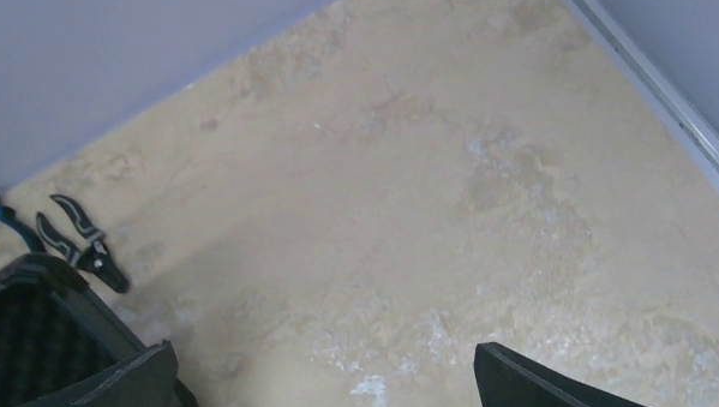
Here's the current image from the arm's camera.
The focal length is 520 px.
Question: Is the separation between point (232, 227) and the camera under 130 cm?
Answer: yes

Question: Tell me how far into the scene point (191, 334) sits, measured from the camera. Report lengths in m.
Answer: I'd say 0.535 m.

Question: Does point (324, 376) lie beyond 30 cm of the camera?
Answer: yes

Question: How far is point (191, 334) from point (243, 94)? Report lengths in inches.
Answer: Around 11.2 in, point to point.

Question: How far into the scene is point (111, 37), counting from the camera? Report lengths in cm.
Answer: Looks like 55.3 cm.

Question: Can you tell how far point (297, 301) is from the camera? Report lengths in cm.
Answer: It's roughly 52.0 cm from the lens.

